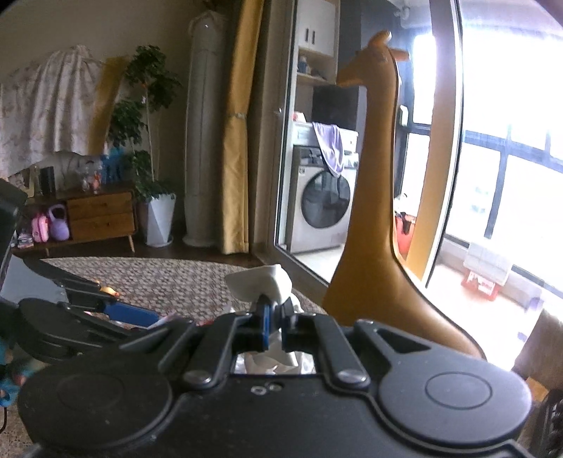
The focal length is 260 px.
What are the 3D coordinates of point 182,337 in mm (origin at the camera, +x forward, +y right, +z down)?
(81, -32, 33)

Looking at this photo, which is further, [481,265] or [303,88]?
[303,88]

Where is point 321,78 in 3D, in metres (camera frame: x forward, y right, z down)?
(1.976, 0.394, -1.428)

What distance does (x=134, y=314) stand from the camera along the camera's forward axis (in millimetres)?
206

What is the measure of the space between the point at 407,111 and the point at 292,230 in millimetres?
1743

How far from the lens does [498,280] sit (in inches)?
55.70

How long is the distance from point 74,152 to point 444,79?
2140 millimetres

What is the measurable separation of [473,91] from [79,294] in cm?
264.7

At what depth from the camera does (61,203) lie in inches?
52.71

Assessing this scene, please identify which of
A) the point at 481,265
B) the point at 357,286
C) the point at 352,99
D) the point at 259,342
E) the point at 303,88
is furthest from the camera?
the point at 303,88

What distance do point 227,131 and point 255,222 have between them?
640mm

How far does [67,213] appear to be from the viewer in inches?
53.77

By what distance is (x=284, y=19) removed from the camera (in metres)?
1.23

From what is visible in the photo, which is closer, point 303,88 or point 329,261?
point 329,261

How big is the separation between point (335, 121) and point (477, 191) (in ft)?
4.60

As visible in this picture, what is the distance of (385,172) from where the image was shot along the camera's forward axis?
691 millimetres

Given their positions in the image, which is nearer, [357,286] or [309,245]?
[357,286]

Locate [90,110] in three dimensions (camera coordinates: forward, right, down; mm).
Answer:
(1357, -1348, -938)

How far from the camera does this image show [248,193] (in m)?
1.74

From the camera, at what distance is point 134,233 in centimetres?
166.5

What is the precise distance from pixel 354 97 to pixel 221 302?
2052 mm

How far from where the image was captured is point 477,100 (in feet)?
4.90

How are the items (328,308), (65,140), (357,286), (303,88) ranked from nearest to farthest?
(357,286) → (328,308) → (65,140) → (303,88)
